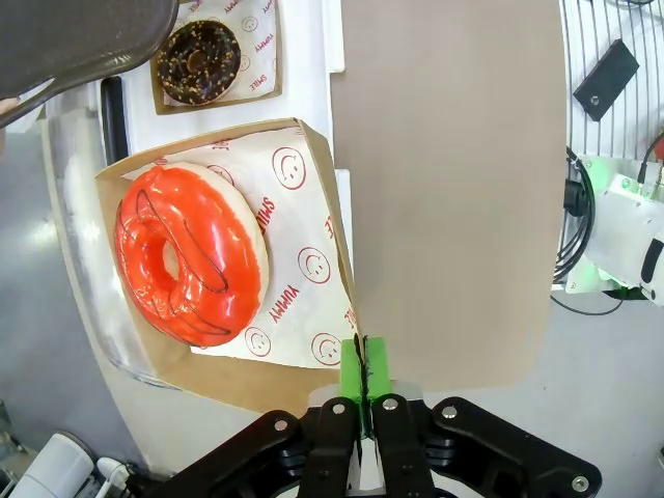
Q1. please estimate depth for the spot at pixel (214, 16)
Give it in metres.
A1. 0.331 metres

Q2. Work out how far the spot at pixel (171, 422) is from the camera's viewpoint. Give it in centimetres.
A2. 181.0 centimetres

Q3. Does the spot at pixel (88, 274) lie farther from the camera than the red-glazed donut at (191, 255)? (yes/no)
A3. yes

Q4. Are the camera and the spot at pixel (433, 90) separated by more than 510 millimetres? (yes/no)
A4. no

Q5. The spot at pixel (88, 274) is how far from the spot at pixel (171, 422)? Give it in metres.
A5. 1.909 metres

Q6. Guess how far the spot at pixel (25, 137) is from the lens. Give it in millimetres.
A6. 1313 millimetres

